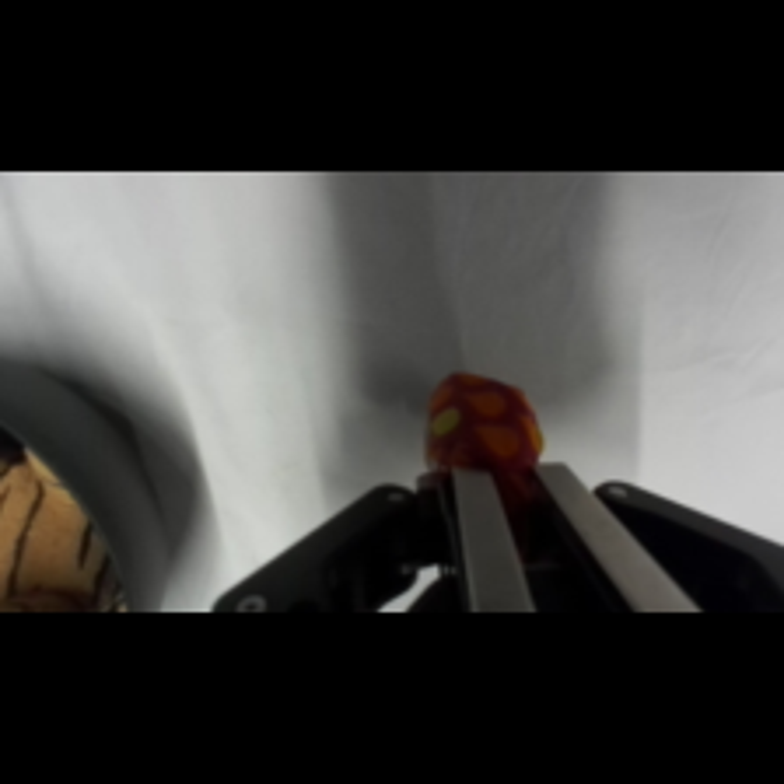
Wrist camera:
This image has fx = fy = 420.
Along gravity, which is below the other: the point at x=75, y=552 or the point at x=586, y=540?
It's the point at x=75, y=552.
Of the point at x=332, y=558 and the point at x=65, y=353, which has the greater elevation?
The point at x=332, y=558 is higher.
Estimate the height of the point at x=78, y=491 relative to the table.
Its height is 6.1 centimetres.
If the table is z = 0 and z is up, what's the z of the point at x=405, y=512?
It's 7.5 centimetres up.
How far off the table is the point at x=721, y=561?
It's 9.4 centimetres up.
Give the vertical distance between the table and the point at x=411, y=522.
Its height is 7.3 centimetres.
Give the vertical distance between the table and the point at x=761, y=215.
Its height is 0.0 centimetres.
